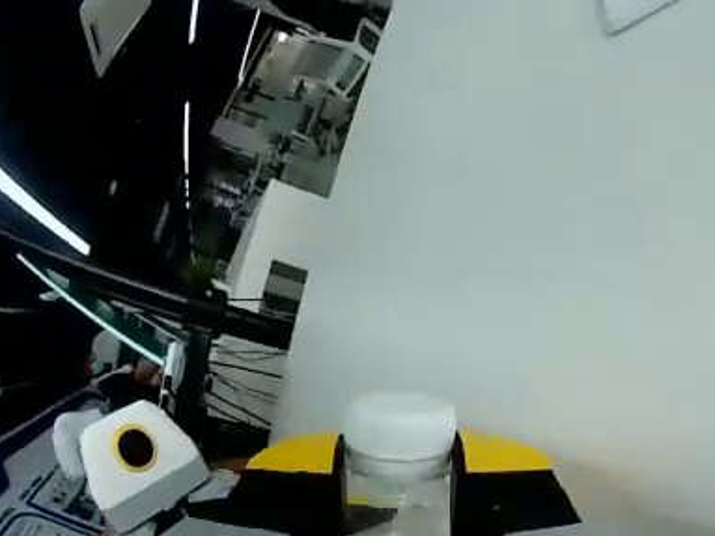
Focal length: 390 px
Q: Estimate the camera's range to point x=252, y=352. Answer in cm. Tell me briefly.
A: From the viewpoint of this photo, point x=252, y=352 is 165.3 cm away.
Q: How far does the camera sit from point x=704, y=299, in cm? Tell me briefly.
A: From the viewpoint of this photo, point x=704, y=299 is 8.4 cm away.
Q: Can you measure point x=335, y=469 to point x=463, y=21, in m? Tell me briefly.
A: The vector from point x=335, y=469 to point x=463, y=21 has a length of 0.385 m.
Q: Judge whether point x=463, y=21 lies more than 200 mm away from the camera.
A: Yes.
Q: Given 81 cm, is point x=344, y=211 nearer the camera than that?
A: Yes.
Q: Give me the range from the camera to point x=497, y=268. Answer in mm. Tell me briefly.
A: From where the picture was taken, point x=497, y=268 is about 187 mm away.
